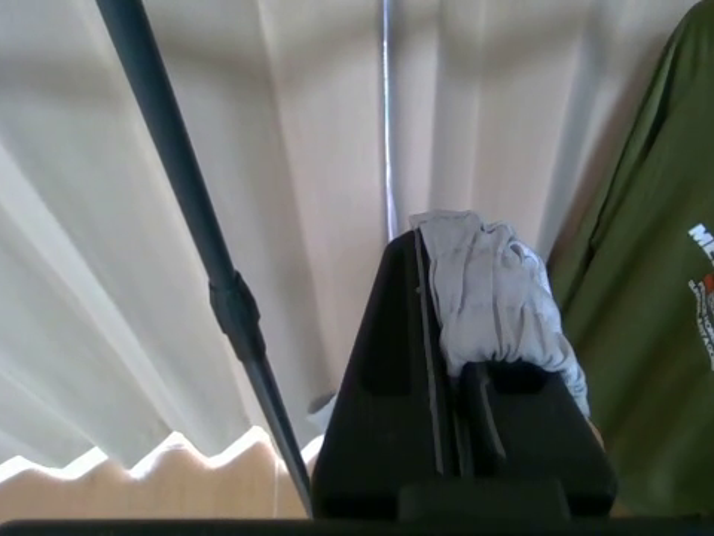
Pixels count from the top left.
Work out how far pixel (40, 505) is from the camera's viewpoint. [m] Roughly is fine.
about 1.11 metres
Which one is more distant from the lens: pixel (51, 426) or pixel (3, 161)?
pixel (51, 426)
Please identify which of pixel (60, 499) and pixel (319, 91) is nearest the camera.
pixel (319, 91)
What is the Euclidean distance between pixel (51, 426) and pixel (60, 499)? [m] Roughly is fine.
about 0.21 metres
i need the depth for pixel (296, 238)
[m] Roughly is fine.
about 0.71 metres
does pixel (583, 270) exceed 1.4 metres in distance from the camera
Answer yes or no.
no
